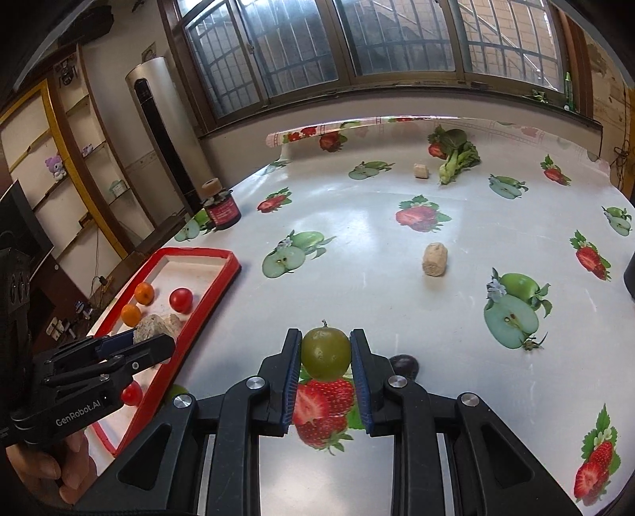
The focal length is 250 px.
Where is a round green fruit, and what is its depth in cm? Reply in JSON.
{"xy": [325, 350], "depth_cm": 10.4}
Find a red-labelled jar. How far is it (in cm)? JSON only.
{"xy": [221, 208], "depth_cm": 39.5}
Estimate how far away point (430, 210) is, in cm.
30.6
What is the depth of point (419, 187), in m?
0.36
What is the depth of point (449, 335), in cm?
18.1
